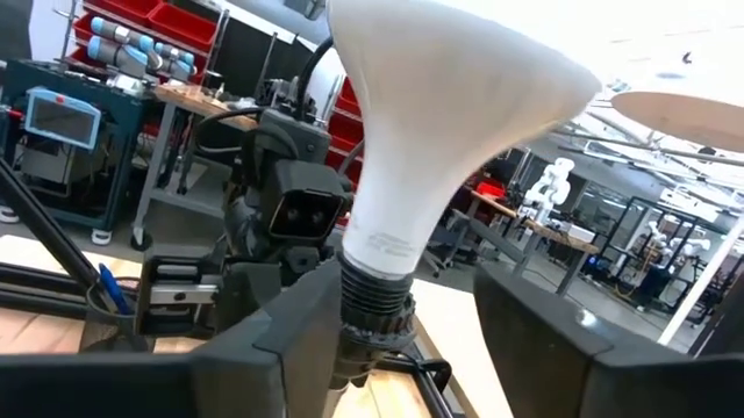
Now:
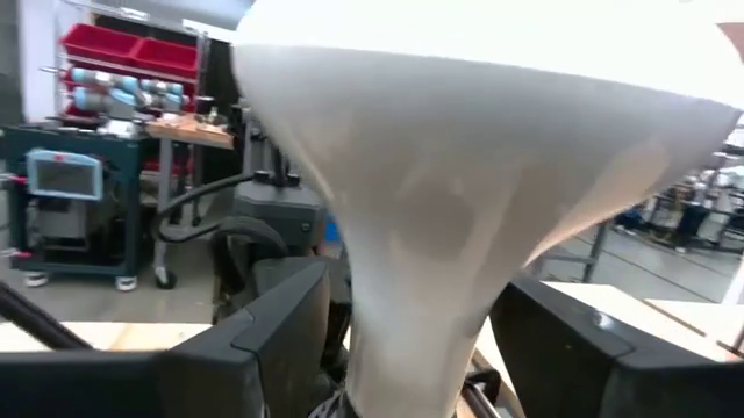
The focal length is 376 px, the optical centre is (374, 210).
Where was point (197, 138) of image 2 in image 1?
[201, 109]
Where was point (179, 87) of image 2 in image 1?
[191, 57]
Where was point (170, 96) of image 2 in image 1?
[181, 64]
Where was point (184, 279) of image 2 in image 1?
[158, 243]
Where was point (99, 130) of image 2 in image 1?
[107, 82]
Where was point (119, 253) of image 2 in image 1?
[99, 206]
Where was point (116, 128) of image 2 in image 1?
[124, 83]
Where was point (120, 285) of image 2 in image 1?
[94, 237]
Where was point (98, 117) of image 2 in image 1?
[106, 70]
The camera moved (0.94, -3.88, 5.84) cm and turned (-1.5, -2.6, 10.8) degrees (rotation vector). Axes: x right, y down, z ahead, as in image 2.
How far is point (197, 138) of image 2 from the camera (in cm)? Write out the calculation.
Same point in image 1: (201, 109)
Lens distortion: small
Corrected for the turn = (201, 109) rotated by (1.5, 2.6, -10.8) degrees = (204, 133)
Parallax in x = 204 - 197 = 7 px, too small to triangulate
Estimated depth ≈ 201.3 cm
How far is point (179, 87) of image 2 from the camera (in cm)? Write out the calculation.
Same point in image 1: (191, 57)
Lens distortion: small
Corrected for the turn = (191, 57) rotated by (1.5, 2.6, -10.8) degrees = (184, 84)
Parallax in x = 184 - 179 = 5 px, too small to triangulate
Estimated depth ≈ 276.9 cm
